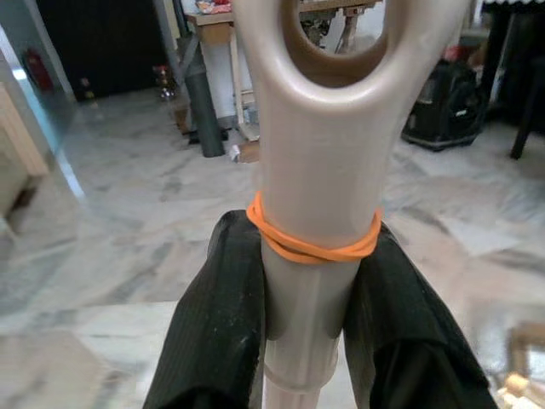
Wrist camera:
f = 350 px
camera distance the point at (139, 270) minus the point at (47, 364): 266 millimeters
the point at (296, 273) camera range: 67 millimeters
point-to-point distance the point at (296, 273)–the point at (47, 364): 1121 millimeters
